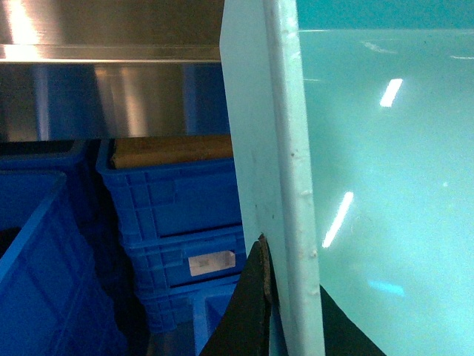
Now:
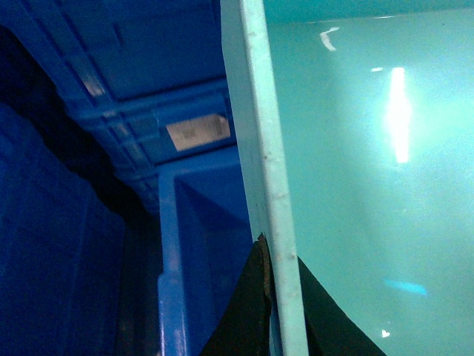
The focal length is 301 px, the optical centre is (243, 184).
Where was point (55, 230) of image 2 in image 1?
[84, 341]
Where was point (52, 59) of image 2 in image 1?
[127, 209]
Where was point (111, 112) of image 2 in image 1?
[153, 245]
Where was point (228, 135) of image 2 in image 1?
[233, 266]
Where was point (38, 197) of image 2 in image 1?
[82, 310]
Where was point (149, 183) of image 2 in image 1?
[160, 303]
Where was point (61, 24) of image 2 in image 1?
[143, 190]
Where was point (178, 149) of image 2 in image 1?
[192, 275]
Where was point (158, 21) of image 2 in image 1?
[203, 191]
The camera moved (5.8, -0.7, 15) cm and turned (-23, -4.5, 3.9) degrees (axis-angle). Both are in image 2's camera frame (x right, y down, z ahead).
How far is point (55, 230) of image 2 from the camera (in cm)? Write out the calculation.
Match in image 1: (84, 341)
Lens distortion: small
Without the rotation = (84, 341) rotated by (23, 4.5, -3.9) degrees = (135, 213)
Parallax in x = 135 - 55 = 80 px
Pixels from centre = 135 - 243 = -108 px
Depth = (focal length × move right - pixels from centre × move ahead) / parallax = (301 × 5.8 - (-108) × 15) / 80 = (1745.8 - (-1620)) / 80 = 3365.8 / 80 = 42.1 cm
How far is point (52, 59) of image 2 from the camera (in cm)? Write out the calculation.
Match in image 1: (127, 209)
Lens distortion: small
Without the rotation = (127, 209) rotated by (23, 4.5, -3.9) degrees = (147, 93)
Parallax in x = 147 - 52 = 95 px
Pixels from centre = 147 - 243 = -96 px
Depth = (focal length × move right - pixels from centre × move ahead) / parallax = (301 × 5.8 - (-96) × 15) / 95 = (1745.8 - (-1440)) / 95 = 3185.8 / 95 = 33.5 cm
